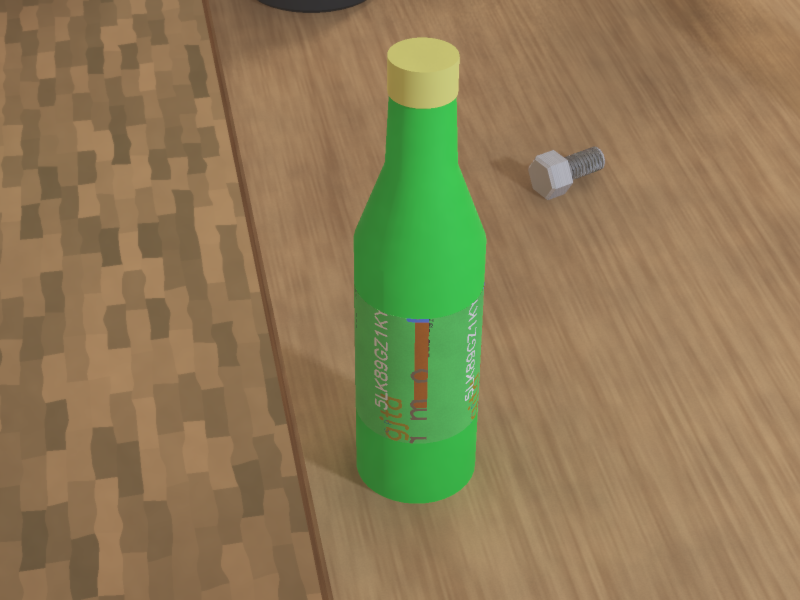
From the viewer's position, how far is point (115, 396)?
1.76 meters

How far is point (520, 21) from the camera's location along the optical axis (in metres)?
1.17

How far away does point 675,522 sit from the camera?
0.75 metres

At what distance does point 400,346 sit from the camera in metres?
0.70

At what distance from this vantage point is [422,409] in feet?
2.38

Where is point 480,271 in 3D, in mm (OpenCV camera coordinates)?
(36, -13, 699)

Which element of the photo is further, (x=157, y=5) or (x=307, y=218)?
(x=157, y=5)

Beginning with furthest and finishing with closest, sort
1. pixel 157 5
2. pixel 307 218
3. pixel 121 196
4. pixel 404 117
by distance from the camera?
1. pixel 157 5
2. pixel 121 196
3. pixel 307 218
4. pixel 404 117

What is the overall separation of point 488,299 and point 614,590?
0.741ft

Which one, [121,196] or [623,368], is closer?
[623,368]

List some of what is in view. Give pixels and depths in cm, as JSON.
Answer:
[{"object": "bolt", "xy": [563, 171], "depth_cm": 96.5}]

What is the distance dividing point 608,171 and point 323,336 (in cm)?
24.6

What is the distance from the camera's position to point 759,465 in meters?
0.79

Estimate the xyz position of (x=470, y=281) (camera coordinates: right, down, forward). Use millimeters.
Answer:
(31, -8, 693)

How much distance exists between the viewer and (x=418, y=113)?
0.65 metres

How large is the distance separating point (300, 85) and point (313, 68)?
1.01 inches

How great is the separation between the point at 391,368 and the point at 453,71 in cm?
14.7

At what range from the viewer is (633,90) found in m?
1.09
